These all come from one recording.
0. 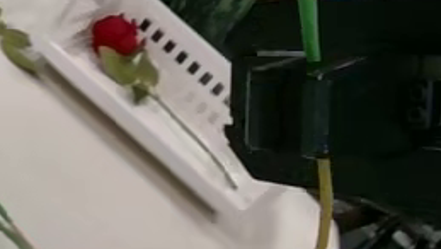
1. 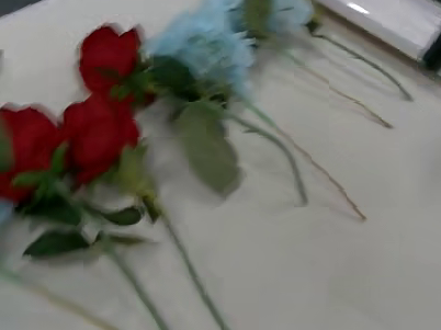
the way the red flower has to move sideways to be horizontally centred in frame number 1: right.
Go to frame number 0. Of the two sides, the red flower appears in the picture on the left.
